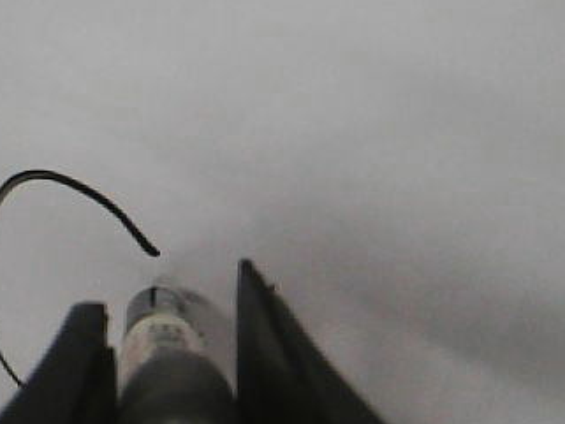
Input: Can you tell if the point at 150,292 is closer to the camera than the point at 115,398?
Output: No
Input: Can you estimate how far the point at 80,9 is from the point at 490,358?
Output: ~4.7 in
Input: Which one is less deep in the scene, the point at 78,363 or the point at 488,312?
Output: The point at 78,363
